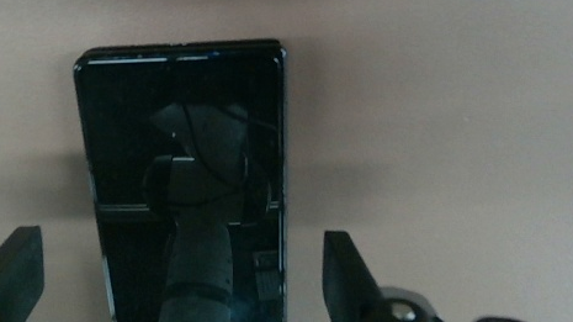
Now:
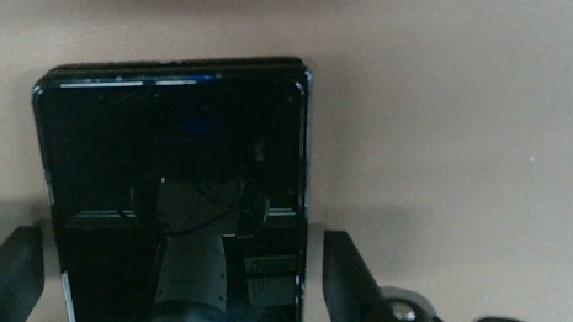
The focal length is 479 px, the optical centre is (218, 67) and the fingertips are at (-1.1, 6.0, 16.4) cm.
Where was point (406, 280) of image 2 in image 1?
[369, 230]
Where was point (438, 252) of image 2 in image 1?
[395, 204]
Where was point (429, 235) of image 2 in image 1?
[387, 189]
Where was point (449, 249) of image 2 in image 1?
[404, 202]
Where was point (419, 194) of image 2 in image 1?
[378, 151]
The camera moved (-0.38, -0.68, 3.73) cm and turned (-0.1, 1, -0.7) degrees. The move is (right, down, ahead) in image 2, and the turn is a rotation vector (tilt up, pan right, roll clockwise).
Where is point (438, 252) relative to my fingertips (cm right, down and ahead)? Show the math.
In image 1: (395, 204)
Lens distortion: small
Corrected for the turn = (395, 204) rotated by (0.1, -1, 0.7) degrees = (384, 204)
Parallax in x = 384 - 438 = -54 px
Pixels from centre = 384 - 218 = 166 px
Depth = (focal length × move right - pixels from centre × move ahead) / parallax = (479 × (-0.38) - 166 × 3.73) / (-54) = (-182.02 - 619.18) / (-54) = -801.2 / (-54) = 14.8 cm
Right of the camera = (x - centre x) × depth / focal length = (438 - 218) × 14.8 / 479 = 6.8 cm
Down from the camera = (y - centre y) × depth / focal length = (252 - 67) × 14.8 / 479 = 5.7 cm
From the fingertips = (right, down, depth) - fingertips = (6.8, 5.7, 14.8) - (-1.1, 6.0, 16.4) = (7.9, -0.3, -1.6) cm
Between the fingers? no
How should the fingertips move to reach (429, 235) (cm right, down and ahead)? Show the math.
In image 1: (387, 189)
Lens distortion: small
Corrected for the turn = (387, 189) rotated by (0.1, -1, 0.7) degrees = (376, 189)
Parallax in x = 376 - 429 = -53 px
Pixels from centre = 376 - 218 = 158 px
Depth = (focal length × move right - pixels from centre × move ahead) / parallax = (479 × (-0.38) - 158 × 3.73) / (-53) = (-182.02 - 589.34) / (-53) = -771.36 / (-53) = 14.6 cm
Right of the camera = (x - centre x) × depth / focal length = (429 - 218) × 14.6 / 479 = 6.4 cm
Down from the camera = (y - centre y) × depth / focal length = (235 - 67) × 14.6 / 479 = 5.1 cm
From the fingertips = (right, down, depth) - fingertips = (6.4, 5.1, 14.6) - (-1.1, 6.0, 16.4) = (7.5, -0.9, -1.8) cm
Between the fingers? no
